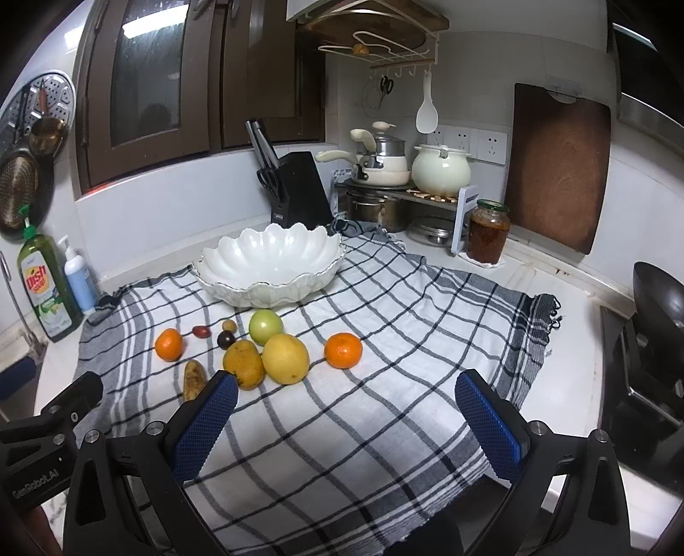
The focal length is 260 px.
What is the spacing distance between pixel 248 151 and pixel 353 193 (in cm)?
32.1

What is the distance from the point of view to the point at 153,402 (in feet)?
0.808

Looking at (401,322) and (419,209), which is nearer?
(401,322)

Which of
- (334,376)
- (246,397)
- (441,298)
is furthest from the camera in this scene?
(441,298)

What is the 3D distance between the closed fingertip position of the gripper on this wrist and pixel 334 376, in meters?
0.189

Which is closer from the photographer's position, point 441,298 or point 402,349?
point 402,349

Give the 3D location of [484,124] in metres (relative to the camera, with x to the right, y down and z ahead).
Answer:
(0.380, -0.466, 0.539)

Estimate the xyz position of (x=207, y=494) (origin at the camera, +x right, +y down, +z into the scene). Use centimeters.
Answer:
(-12.9, 18.7, 16.8)

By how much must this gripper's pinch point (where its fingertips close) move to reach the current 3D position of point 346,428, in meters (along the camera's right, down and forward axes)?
(-0.001, 0.102, 0.119)

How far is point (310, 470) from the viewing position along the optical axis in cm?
20.8

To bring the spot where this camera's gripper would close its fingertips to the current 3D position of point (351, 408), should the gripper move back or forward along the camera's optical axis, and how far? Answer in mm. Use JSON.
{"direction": "forward", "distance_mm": 138}

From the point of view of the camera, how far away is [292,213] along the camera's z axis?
624 millimetres

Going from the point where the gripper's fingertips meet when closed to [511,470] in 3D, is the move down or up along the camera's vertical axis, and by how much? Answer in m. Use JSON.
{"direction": "down", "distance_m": 0.017}

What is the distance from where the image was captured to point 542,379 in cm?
28.0

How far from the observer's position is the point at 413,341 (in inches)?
14.11

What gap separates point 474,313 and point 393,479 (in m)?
0.302

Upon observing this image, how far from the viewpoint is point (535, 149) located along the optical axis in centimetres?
44.9

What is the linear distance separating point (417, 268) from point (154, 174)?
2.085ft

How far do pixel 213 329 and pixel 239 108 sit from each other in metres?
0.606

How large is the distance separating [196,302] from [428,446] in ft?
1.438

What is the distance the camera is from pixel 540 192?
49.0 cm

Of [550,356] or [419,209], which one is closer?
[550,356]

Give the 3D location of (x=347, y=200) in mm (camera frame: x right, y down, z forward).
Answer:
(6, -279, 756)

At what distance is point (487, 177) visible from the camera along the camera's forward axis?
1.992 ft

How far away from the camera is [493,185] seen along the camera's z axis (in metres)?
0.607

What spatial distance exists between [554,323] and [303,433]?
0.460 m

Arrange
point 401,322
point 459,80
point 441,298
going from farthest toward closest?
1. point 459,80
2. point 441,298
3. point 401,322
